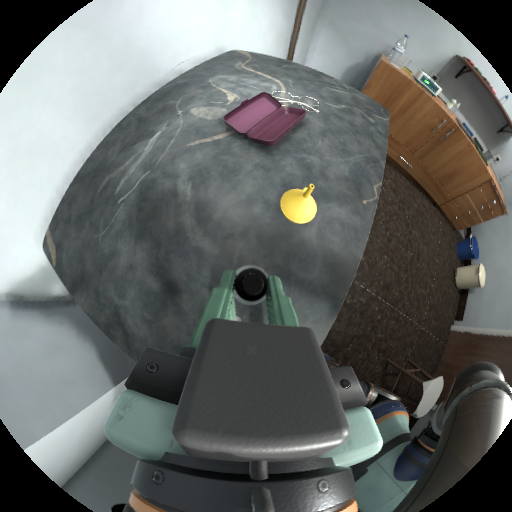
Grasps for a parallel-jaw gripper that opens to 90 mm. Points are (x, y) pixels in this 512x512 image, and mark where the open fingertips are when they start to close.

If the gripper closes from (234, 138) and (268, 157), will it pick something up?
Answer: No

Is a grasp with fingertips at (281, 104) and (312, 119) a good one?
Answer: No

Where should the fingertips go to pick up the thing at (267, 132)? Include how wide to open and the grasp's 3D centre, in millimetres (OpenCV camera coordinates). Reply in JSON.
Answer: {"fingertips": [[264, 117], [298, 133]], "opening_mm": 86, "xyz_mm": [55, -284, 322]}

